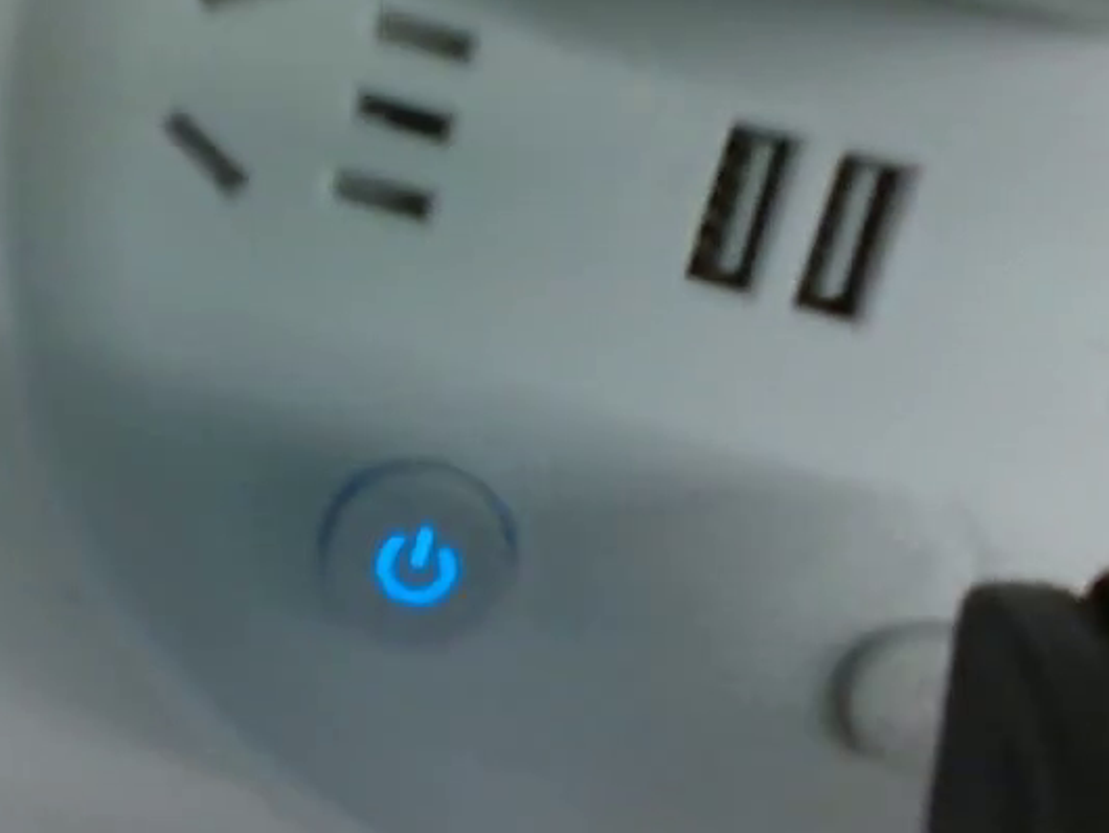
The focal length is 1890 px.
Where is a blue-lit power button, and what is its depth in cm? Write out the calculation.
Position in the image: (419, 534)
Edges: (323, 552), (515, 552)
Apparent size = 515 - 323 = 192 px
Actual size: about 1.5 cm
Distance from the camera = focal length * actual size / apparent size = 1890 * 1.5 / 192 = 14.8 cm
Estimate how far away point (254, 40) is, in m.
0.14
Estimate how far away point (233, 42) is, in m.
0.14
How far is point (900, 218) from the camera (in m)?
0.14
